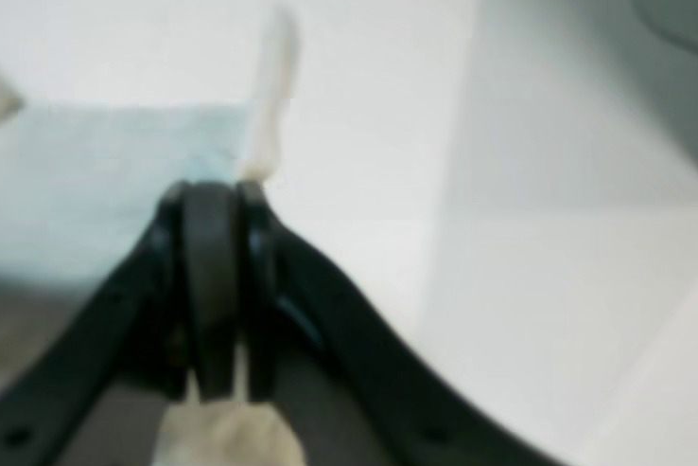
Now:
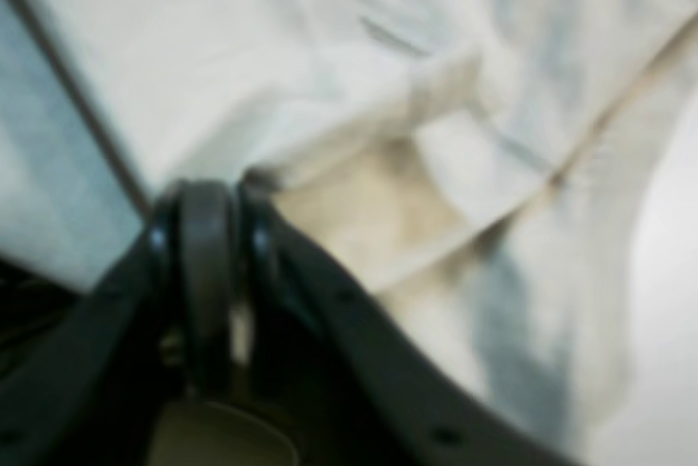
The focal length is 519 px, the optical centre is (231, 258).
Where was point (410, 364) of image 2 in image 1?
on the gripper
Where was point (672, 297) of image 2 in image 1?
out of view
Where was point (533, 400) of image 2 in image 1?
out of view
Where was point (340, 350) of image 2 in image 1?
on the gripper
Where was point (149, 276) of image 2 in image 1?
on the gripper
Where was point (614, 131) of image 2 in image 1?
out of view
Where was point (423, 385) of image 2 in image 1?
on the gripper
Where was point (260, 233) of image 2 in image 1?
on the gripper
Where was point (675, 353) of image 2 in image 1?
out of view
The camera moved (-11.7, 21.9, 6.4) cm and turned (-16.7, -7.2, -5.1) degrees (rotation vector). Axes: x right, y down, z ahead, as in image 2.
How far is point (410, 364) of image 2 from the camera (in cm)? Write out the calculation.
In image 1: it moves with the camera, so can't triangulate
Estimated depth: about 6.8 cm
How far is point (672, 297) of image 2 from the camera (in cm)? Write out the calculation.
In image 1: out of view, so can't triangulate
Estimated depth: about 17.3 cm
